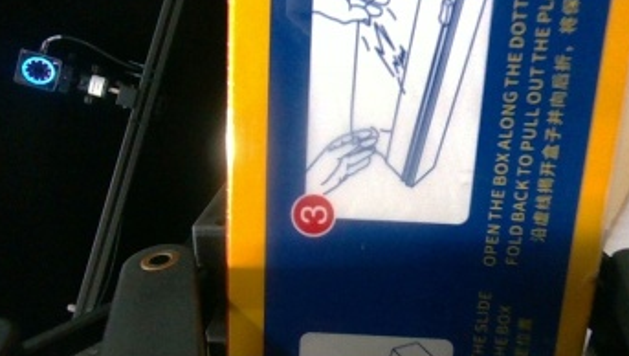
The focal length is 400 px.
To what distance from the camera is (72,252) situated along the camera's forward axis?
0.96 metres

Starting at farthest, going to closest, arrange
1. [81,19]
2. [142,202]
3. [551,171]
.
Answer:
1. [142,202]
2. [81,19]
3. [551,171]

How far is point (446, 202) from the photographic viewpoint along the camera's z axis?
0.07 m

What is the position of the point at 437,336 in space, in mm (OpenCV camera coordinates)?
(22, 28, 70)

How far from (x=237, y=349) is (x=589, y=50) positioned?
0.08 m

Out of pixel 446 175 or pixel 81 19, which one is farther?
pixel 81 19

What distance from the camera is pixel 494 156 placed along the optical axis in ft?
0.21

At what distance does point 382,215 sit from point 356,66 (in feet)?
0.08

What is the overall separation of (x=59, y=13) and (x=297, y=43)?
999 mm

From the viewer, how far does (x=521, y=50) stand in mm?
59

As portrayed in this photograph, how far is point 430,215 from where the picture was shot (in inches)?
2.60

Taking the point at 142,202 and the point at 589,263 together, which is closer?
the point at 589,263

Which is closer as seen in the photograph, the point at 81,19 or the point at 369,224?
the point at 369,224

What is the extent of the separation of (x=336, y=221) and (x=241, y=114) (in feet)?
0.08

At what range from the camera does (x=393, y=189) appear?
0.217 ft

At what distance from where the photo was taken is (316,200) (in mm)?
68

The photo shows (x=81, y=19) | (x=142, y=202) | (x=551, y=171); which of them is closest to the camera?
(x=551, y=171)

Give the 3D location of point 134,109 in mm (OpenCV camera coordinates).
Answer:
(-406, -157, 925)

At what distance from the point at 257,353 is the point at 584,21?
0.08 meters

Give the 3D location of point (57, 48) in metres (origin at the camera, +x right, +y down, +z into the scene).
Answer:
(-0.541, -0.274, 0.867)

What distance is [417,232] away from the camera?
0.07m

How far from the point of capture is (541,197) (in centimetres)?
6.3

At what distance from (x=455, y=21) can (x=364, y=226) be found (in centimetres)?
3.6
